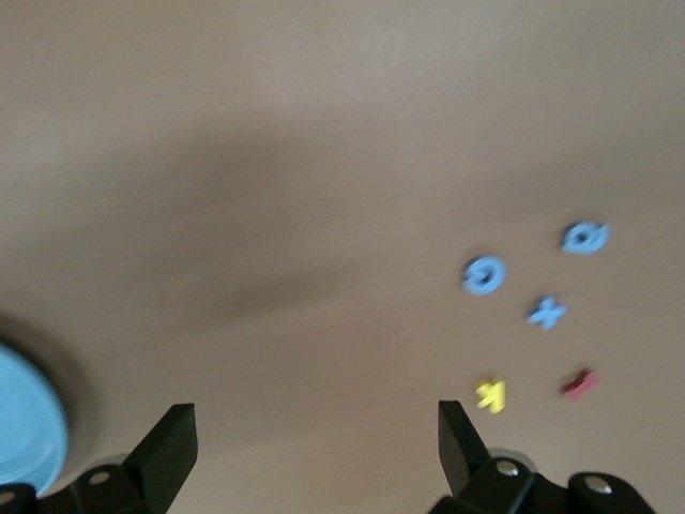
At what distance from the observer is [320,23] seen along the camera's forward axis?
0.275m

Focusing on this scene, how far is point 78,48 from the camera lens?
0.271 metres

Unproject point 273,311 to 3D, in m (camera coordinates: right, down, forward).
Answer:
(-0.060, 0.044, 0.348)

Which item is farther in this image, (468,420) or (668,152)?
(668,152)

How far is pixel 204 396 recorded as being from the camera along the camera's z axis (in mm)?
374

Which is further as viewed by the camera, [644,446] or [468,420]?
[644,446]

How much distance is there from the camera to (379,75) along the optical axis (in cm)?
29.0

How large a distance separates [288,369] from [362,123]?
0.218 meters

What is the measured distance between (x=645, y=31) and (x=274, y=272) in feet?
1.060

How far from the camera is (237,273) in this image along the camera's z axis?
0.334 metres

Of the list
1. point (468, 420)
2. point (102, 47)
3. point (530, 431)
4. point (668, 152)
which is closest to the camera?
point (468, 420)

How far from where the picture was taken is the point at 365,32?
0.279 metres

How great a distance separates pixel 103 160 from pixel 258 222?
118 millimetres

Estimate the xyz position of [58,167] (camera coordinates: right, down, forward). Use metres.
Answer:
(-0.207, -0.066, 0.296)

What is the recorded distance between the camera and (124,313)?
0.339 m

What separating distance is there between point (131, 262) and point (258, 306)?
0.346ft

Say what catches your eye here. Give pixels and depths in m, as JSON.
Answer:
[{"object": "yellow letter", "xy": [491, 395], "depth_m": 0.386}, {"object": "red letter", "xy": [578, 381], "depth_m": 0.393}]

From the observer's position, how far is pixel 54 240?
31.4cm
